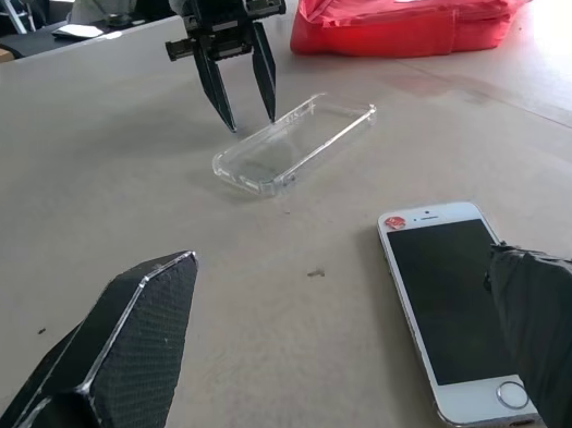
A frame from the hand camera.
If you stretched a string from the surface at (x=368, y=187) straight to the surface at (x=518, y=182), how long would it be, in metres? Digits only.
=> 0.086
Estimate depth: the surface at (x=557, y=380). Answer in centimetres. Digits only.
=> 7.0
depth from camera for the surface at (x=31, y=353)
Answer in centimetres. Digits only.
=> 20.6
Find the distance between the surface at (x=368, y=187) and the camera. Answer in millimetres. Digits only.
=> 267
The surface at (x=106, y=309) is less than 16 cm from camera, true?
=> yes
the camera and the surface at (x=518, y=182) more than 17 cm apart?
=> yes
